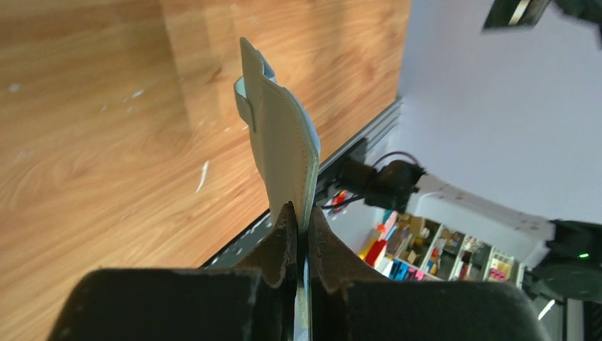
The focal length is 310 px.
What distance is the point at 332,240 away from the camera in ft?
0.319

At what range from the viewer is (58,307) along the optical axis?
0.773ft

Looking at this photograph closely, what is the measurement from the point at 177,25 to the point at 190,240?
8.27 inches

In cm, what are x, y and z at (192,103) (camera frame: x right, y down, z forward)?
(-10.2, -6.2, 27.2)

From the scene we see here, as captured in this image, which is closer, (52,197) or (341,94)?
(52,197)

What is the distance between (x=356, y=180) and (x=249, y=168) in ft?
0.826

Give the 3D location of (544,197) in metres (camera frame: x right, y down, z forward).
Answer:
(0.545, 0.054, 0.696)

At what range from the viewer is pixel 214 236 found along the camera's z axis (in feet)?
1.181

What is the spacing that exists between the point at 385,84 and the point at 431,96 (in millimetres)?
157

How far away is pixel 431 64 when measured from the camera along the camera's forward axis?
0.692 m

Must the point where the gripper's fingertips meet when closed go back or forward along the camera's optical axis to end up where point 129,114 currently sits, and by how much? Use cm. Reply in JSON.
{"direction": "forward", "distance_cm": 8.0}

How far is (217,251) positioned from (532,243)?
427mm

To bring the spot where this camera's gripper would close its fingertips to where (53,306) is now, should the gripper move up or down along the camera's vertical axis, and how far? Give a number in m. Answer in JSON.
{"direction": "down", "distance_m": 0.084}

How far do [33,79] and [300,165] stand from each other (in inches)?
6.90

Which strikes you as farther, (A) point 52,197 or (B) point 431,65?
(B) point 431,65

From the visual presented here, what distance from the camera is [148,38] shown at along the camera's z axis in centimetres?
22.2

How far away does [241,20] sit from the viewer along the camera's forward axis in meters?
0.285

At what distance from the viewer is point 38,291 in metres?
0.220

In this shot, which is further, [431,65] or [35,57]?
[431,65]

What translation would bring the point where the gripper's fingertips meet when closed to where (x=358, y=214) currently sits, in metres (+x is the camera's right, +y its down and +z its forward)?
(0.134, 0.088, 0.644)

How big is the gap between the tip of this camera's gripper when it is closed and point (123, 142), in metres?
0.167

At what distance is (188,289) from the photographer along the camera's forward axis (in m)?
0.033

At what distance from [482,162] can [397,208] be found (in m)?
0.359

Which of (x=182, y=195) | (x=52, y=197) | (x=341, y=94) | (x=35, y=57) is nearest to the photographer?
(x=35, y=57)

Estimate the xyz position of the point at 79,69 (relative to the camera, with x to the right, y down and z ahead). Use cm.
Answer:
(-14.5, -6.6, 19.3)

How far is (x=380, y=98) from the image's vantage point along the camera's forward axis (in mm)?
649

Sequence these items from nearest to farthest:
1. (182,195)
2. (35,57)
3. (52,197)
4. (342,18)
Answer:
(35,57) < (52,197) < (182,195) < (342,18)
